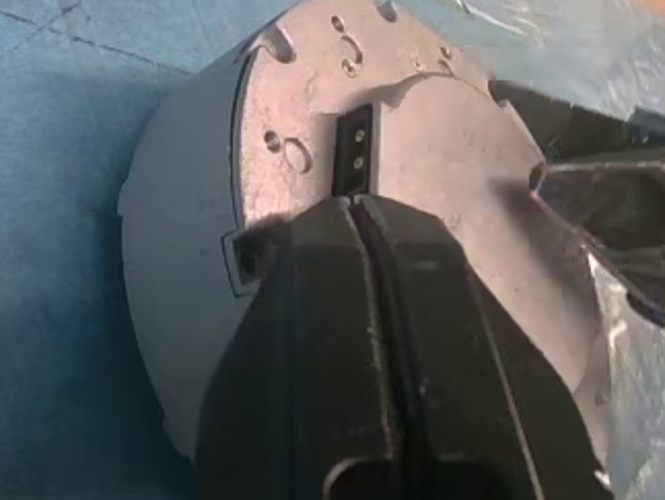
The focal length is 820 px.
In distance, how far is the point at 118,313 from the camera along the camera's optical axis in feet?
0.40

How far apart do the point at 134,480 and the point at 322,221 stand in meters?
0.05

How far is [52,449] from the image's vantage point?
107 mm

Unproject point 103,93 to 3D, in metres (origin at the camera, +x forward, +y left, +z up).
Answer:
(0.137, 0.039, 0.027)

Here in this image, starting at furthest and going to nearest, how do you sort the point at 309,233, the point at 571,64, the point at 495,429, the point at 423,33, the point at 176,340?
the point at 571,64 → the point at 423,33 → the point at 176,340 → the point at 309,233 → the point at 495,429

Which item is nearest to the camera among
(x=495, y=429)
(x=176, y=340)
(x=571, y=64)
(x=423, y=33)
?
(x=495, y=429)

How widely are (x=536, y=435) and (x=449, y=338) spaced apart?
0.01 metres

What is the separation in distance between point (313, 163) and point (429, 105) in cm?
2.4

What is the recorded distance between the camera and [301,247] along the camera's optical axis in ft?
0.28

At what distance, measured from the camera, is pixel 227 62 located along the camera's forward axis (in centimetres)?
12.2

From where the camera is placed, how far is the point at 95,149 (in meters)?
0.13

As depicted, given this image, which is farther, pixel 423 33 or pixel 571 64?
pixel 571 64

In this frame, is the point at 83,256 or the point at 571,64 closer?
the point at 83,256

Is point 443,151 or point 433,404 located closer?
point 433,404

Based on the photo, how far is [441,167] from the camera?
0.12 metres

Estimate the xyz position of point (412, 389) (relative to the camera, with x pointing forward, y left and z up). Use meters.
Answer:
(0.067, -0.006, -0.011)

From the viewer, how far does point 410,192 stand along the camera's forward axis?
0.387 ft

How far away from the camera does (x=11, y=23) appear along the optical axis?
125mm

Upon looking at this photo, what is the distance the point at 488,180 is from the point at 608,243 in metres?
0.02

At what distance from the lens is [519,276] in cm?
13.0

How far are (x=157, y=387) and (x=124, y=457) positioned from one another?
0.01 meters

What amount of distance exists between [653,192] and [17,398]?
3.98 inches

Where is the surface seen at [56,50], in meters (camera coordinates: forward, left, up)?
(0.131, 0.046, 0.034)
